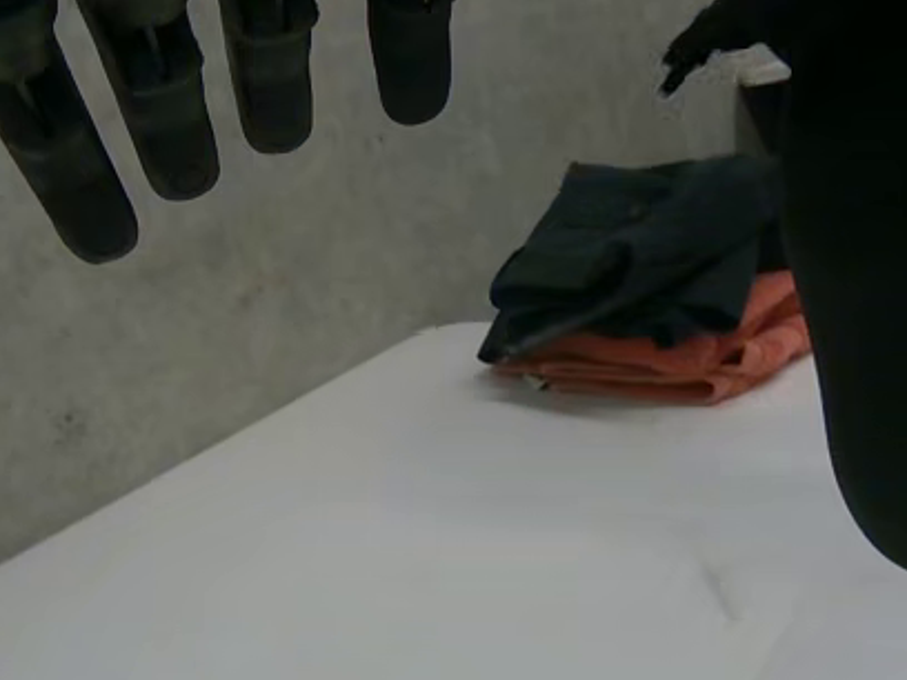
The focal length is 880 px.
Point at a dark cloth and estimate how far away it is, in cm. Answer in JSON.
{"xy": [641, 252], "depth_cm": 55.1}
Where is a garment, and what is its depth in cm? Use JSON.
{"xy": [705, 372], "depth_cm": 57.6}
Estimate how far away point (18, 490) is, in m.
0.66
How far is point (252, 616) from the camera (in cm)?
47.8
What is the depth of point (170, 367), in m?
0.75
